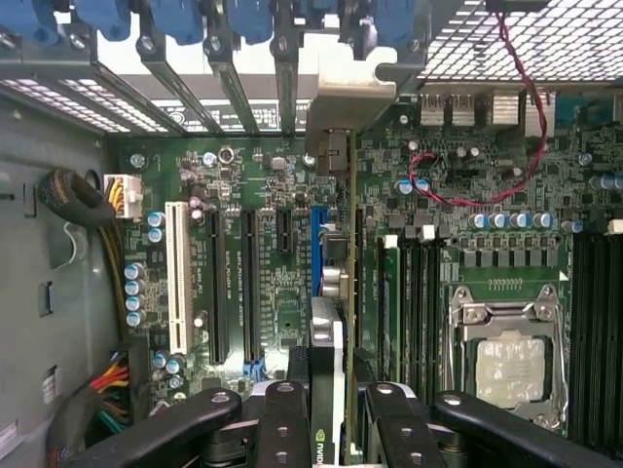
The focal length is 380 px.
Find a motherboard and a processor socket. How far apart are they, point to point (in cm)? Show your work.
Motherboard: at (264, 195), depth ≈ 22.7 cm
Processor socket: at (508, 366), depth ≈ 23.3 cm
Difference in the image plane ≈ 18.1 cm
Depth difference = 23.3 − 22.7 = 0.6 cm
Distance = √(difference in the image plane² + depth difference²) = √(18.1² + 0.6²) = 18.1 cm
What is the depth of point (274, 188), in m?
0.23
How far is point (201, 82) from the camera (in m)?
0.14
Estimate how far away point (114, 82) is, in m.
0.13
